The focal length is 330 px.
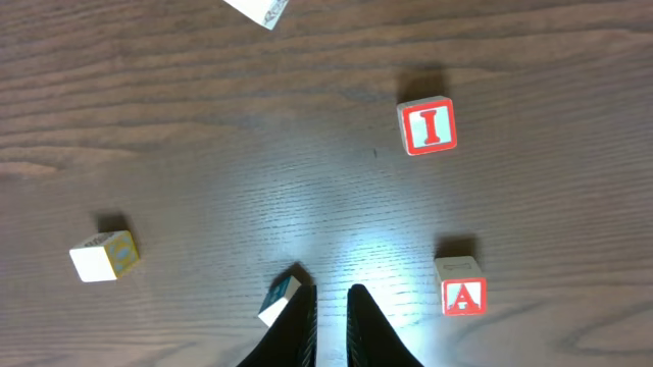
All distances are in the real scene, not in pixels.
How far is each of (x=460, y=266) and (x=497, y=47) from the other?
15.2 cm

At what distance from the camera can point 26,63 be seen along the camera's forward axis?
0.788 feet

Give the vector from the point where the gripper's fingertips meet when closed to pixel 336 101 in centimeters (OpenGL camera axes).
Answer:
(0.6, 9.0, -13.3)

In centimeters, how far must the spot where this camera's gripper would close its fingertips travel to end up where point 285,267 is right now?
18.5

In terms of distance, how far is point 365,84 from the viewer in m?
0.22

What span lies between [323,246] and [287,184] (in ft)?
0.19

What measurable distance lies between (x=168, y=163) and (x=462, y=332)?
10.83 inches

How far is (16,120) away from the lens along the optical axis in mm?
255

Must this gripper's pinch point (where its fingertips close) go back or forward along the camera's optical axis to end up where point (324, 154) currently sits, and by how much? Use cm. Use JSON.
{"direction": "forward", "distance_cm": 14.5}

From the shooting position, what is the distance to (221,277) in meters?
0.28

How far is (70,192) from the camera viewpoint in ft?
0.89

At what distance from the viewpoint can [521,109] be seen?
0.716 ft

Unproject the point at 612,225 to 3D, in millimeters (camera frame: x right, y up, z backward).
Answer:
(204, -30, -236)

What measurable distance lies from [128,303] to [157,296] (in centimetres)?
3.2

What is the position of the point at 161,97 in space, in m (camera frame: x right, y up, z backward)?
(-0.121, 0.063, -0.238)

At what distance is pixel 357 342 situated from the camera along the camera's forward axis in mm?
65

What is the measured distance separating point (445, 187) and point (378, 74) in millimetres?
93

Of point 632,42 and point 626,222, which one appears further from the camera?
point 626,222

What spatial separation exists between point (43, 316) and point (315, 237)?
0.930 ft

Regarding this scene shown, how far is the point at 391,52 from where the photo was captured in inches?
8.47

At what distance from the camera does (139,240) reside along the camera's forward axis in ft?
0.91

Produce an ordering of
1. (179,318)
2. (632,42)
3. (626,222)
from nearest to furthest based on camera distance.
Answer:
(632,42)
(626,222)
(179,318)

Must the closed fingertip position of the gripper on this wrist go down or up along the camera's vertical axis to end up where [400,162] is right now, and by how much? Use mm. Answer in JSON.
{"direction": "up", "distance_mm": 49}

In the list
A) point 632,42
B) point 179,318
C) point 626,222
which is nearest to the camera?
point 632,42

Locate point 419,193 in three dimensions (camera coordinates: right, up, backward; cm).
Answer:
(6.6, -0.7, -24.3)

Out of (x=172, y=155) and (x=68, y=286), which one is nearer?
(x=172, y=155)

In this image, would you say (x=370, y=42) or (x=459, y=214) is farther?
(x=459, y=214)
